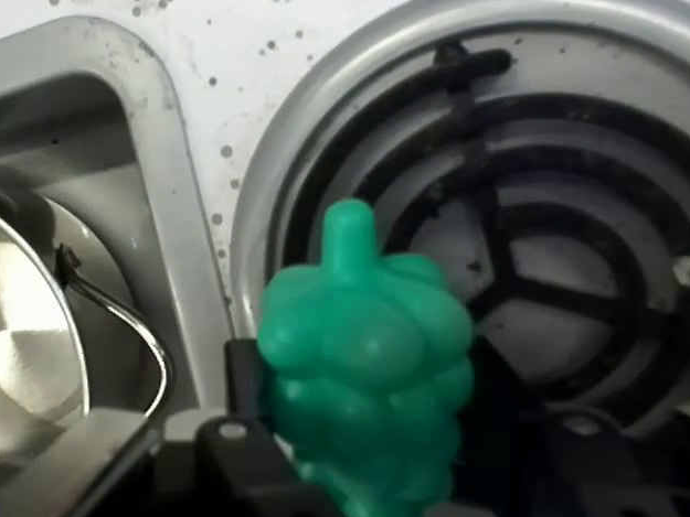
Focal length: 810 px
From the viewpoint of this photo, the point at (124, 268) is 27.3 centimeters away.
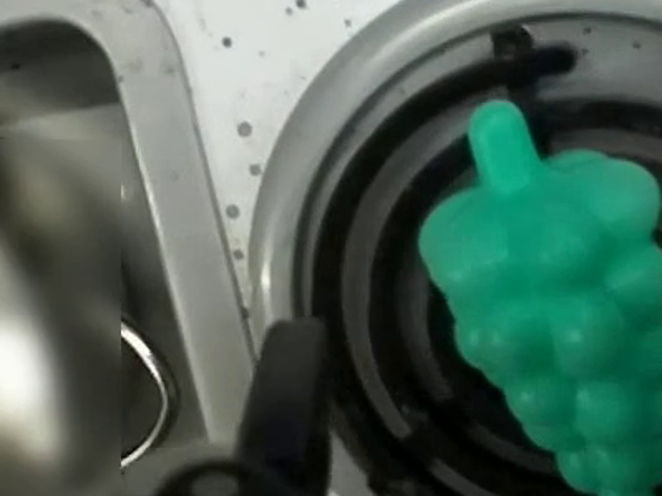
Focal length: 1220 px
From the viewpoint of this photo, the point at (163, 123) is 26.3 centimeters away.
